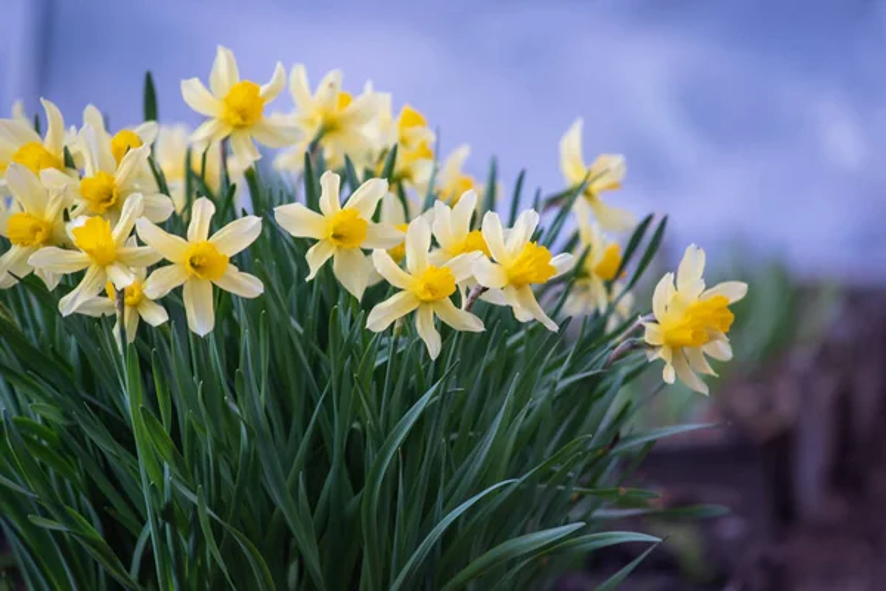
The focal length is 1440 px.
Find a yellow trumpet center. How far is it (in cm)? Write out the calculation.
Position in the image: (697, 322)
Edge pixels: (665, 336), (728, 309)
Span in pixels = √((728 − 665)² + (336 − 309)²) = 69 px
Real span ≈ 3.8 cm
Depth = focal length × real span / span in pixels = 1440 × 3.8 / 69 = 79.3 cm
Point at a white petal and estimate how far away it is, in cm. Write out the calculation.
Position in the image: (200, 306)
Edge pixels: (195, 278), (203, 336)
Span in pixels = √((203 − 195)² + (336 − 278)²) = 59 px
Real span ≈ 2.9 cm
Depth = focal length × real span / span in pixels = 1440 × 2.9 / 59 = 70.8 cm
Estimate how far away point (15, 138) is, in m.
0.793
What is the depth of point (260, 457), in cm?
72.2
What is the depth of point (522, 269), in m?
0.740
